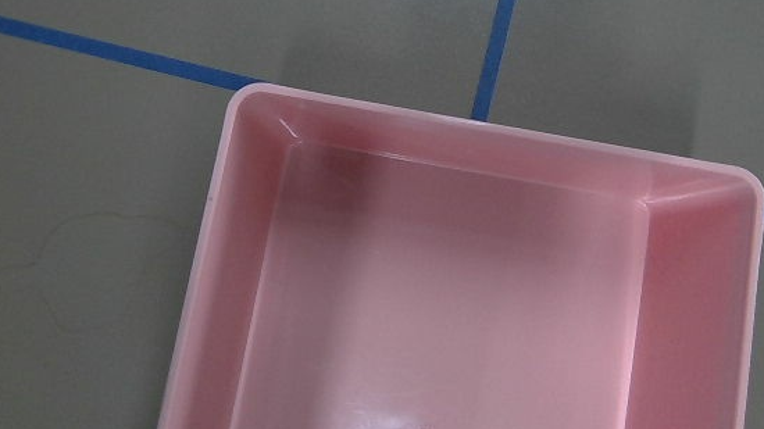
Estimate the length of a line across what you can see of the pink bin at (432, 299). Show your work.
Real span: about 24.3 cm
Edge pixels: (190, 280), (750, 336)
Apparent span = sqrt((750 - 190)^2 + (336 - 280)^2) = 563 px
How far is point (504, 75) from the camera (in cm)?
39.6
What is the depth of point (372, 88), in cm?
39.2
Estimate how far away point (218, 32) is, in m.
0.393
